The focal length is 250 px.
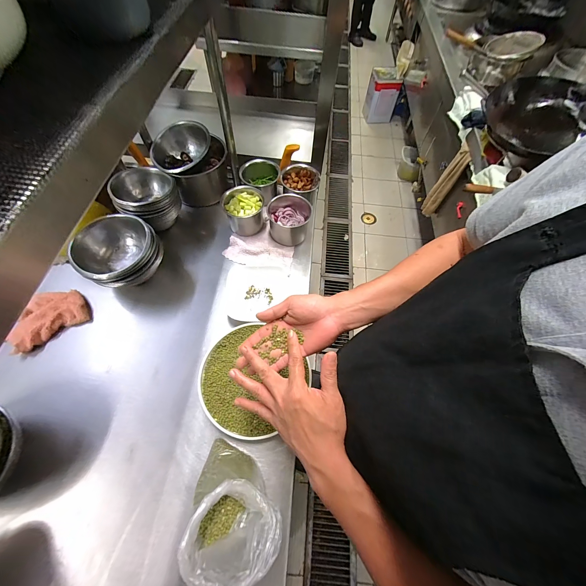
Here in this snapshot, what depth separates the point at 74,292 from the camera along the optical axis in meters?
0.609

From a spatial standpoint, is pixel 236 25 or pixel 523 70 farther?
pixel 523 70

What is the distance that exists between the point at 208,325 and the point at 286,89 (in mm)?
1972

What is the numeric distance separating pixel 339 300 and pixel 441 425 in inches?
8.42

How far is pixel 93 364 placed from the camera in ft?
1.818

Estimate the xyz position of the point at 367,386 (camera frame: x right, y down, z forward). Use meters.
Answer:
(0.086, 0.108, 0.294)

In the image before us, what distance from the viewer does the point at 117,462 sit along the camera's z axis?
0.481 metres

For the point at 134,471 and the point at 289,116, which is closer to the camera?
the point at 134,471

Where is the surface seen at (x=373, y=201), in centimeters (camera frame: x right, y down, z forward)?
(64.4, -73.4, 202.9)

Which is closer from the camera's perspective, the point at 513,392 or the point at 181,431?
the point at 513,392

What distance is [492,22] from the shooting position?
129.6cm

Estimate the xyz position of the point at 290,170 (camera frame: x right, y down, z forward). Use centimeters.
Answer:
(-0.9, -36.8, 76.1)

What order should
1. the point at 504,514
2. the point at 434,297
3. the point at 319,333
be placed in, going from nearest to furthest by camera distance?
the point at 504,514 → the point at 434,297 → the point at 319,333

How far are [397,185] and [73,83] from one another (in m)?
2.249

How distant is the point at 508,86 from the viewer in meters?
1.095

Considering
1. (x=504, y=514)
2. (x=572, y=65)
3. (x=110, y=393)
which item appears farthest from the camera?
(x=572, y=65)

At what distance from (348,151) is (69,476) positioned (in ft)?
8.745

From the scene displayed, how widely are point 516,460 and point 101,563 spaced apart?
62.4 cm

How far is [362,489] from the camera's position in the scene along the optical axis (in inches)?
11.26

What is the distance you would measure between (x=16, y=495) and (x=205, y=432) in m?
0.342

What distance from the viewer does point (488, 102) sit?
102.6cm

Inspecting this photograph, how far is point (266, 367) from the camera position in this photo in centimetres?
35.9

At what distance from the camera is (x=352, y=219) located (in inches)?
76.68
